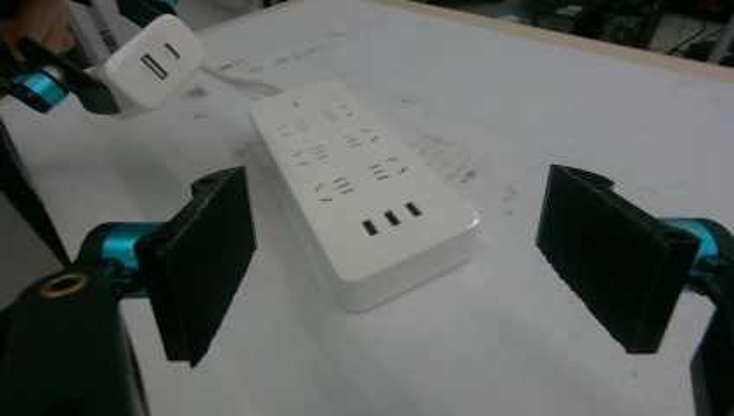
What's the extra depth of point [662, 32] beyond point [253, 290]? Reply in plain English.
Looks like 160.7 centimeters.
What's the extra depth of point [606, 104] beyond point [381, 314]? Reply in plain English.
Looks like 13.3 centimeters.
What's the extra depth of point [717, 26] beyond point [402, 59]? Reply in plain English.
Looks like 160.7 centimeters.
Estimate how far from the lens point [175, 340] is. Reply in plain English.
Estimated at 7.0 centimeters.
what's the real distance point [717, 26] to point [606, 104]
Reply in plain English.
roughly 256.7 centimeters
